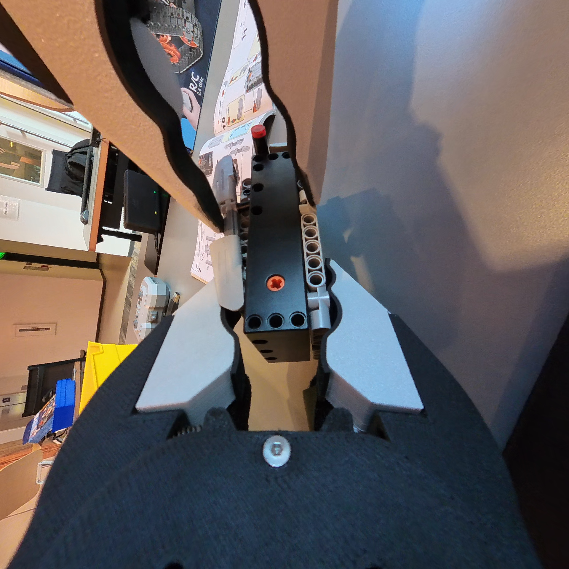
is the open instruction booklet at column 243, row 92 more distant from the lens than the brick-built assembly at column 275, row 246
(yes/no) yes
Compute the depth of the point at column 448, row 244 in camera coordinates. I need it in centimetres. Roughly 11.2 centimetres.
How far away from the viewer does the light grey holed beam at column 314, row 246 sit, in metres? Looks like 0.105 metres.
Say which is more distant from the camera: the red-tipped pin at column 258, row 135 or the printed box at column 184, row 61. The printed box lies farther out.
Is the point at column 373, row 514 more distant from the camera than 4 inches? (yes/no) no
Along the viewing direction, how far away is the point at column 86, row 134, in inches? 131.6 inches.
